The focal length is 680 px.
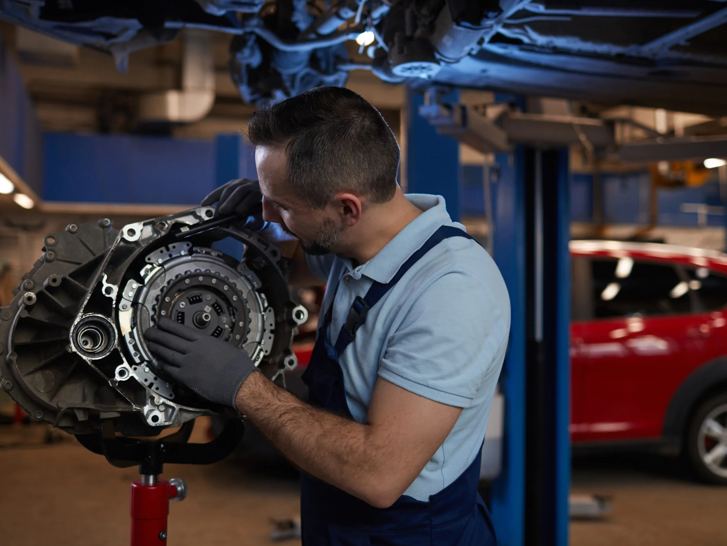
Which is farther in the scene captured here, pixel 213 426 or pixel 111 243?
pixel 213 426

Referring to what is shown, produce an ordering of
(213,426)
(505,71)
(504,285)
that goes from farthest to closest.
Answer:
(213,426) → (505,71) → (504,285)

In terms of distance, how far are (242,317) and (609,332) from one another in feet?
10.1

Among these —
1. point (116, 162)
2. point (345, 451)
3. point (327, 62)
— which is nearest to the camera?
point (345, 451)

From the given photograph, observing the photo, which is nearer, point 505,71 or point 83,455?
point 505,71

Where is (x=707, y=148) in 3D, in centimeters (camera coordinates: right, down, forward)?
(140, -51, 276)

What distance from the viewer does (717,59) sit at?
6.27 ft

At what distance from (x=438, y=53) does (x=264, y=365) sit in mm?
961

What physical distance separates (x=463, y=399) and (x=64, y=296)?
2.72ft

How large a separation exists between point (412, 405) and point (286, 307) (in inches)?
16.6

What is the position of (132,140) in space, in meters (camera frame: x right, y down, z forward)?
(-3.06, -1.75, 9.00)

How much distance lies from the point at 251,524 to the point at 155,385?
99.6 inches

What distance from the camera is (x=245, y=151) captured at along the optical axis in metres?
5.99

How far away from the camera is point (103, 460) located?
497cm

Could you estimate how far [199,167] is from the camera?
917 centimetres

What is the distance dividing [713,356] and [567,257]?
6.32ft

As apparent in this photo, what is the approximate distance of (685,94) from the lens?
224 centimetres

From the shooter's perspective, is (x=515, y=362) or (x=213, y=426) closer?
(x=515, y=362)

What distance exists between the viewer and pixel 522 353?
2.79 m

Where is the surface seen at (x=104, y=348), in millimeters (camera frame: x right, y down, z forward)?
(-507, 148, 1330)

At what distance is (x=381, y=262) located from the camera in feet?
4.55

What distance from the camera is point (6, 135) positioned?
5912 mm

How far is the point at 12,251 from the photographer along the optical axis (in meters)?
10.0
